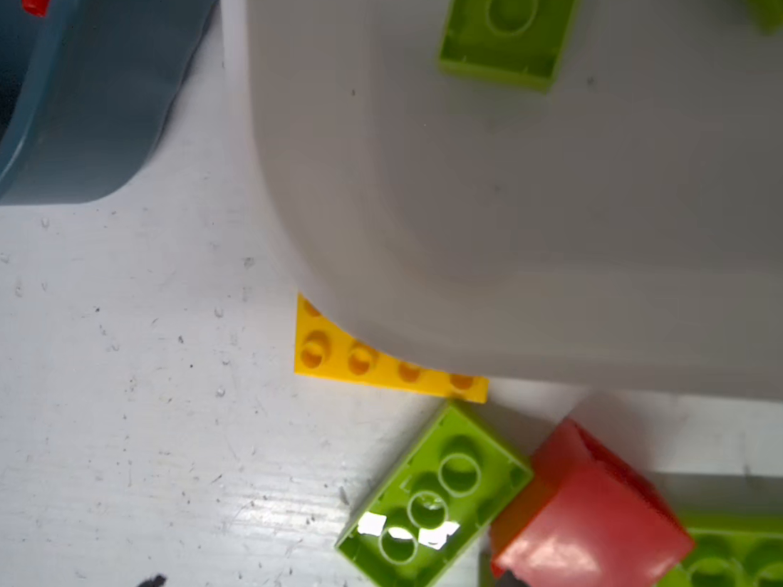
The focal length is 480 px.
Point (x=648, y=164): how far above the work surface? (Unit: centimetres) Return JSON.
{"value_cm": 0.0}
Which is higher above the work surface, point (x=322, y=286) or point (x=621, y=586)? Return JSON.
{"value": "point (x=322, y=286)"}
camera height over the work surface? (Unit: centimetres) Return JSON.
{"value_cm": 15.9}
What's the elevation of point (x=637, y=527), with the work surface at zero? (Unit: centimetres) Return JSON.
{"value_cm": 3.1}
